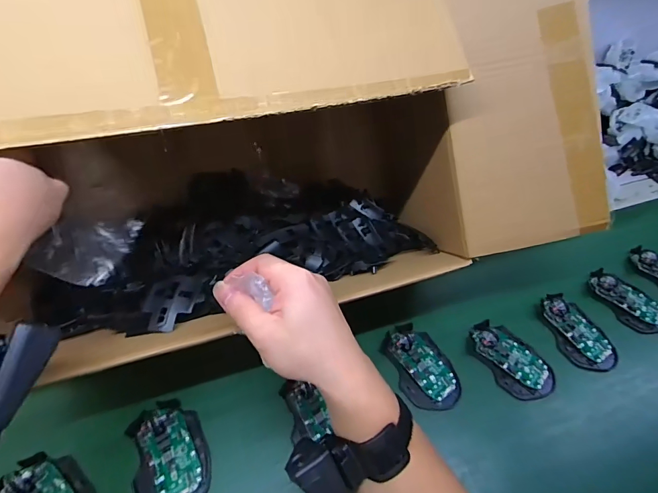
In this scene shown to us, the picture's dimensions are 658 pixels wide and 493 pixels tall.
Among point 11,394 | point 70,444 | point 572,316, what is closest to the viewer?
point 11,394

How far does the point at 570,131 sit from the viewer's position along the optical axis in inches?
16.12

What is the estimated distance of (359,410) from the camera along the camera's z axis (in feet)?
1.011

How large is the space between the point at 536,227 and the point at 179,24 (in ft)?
1.503

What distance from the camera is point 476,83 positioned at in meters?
0.507

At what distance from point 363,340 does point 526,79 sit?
1.264 ft

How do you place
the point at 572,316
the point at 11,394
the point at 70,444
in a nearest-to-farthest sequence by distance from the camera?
1. the point at 11,394
2. the point at 70,444
3. the point at 572,316

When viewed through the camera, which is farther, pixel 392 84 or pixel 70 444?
pixel 70 444

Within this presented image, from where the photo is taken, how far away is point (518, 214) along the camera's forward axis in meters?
0.513

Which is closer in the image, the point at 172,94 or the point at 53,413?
the point at 172,94

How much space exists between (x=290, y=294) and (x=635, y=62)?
0.943 metres

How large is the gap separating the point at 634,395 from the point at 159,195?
2.228 ft

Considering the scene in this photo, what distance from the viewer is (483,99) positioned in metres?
0.507

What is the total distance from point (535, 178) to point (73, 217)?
0.512m

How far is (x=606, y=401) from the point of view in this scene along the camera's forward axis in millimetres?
488

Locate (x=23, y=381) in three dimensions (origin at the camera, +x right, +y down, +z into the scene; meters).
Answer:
(-0.217, 0.096, 0.303)

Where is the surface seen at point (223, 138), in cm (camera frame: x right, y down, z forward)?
(-14.6, -15.3, 55.5)

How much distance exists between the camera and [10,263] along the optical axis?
30.2cm

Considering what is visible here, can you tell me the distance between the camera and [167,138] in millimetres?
537

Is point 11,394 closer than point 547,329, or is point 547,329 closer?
point 11,394

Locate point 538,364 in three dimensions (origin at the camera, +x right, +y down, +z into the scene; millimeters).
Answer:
(276, 154, 504)

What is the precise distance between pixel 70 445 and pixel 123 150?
34.5 centimetres

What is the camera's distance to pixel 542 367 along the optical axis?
50.0 cm
